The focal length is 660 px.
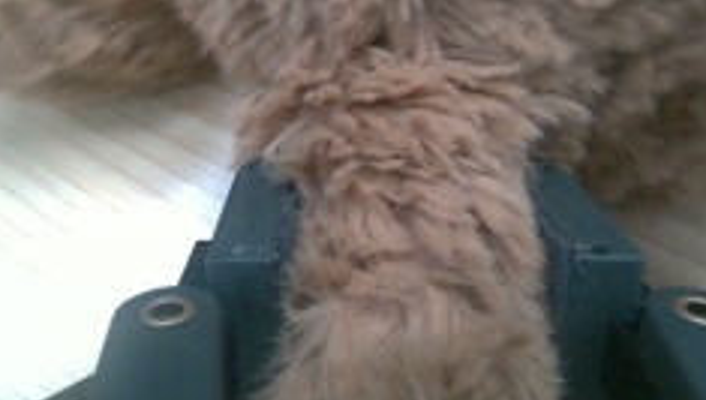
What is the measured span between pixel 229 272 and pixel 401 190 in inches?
0.89

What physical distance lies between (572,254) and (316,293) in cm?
3.0

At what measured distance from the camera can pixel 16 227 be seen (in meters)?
0.151

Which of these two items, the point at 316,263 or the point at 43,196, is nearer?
the point at 316,263

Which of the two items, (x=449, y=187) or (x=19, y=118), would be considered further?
(x=19, y=118)

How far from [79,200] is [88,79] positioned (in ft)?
0.094

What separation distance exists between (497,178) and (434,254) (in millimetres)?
13

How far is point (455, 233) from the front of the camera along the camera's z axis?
78 millimetres

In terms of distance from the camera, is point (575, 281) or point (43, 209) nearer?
point (575, 281)

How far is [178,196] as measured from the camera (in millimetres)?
154

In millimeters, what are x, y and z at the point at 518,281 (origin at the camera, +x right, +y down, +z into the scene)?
(19, 9, 78)

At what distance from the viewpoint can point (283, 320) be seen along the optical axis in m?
0.077

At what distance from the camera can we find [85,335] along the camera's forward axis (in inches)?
5.38

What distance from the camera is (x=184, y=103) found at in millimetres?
169

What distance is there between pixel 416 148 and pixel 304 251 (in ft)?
0.061

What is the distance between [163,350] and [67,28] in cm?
9.9

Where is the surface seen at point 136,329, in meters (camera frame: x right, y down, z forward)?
(-0.022, 0.013, 0.066)

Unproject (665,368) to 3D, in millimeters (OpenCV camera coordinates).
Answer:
(30, 16, 65)

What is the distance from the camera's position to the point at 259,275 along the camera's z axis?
0.241ft

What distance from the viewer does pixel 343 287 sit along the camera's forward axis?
77 mm

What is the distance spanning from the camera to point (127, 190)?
0.509 feet
